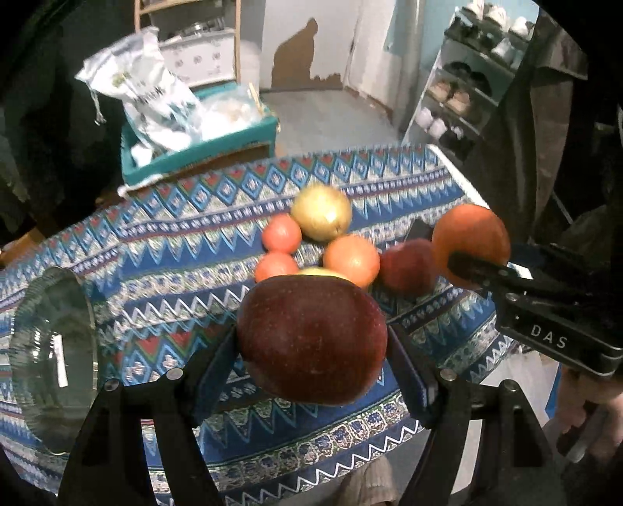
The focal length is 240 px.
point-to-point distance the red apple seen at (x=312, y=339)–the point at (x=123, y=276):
24.7 cm.
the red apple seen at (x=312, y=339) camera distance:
8.3 cm.
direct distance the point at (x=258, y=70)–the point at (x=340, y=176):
89.4 cm.
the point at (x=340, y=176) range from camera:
35.6 cm.
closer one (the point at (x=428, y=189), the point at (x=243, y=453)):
The point at (x=243, y=453).
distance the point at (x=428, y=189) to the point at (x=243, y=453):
47.5 cm.
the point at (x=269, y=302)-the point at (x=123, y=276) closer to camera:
The point at (x=269, y=302).
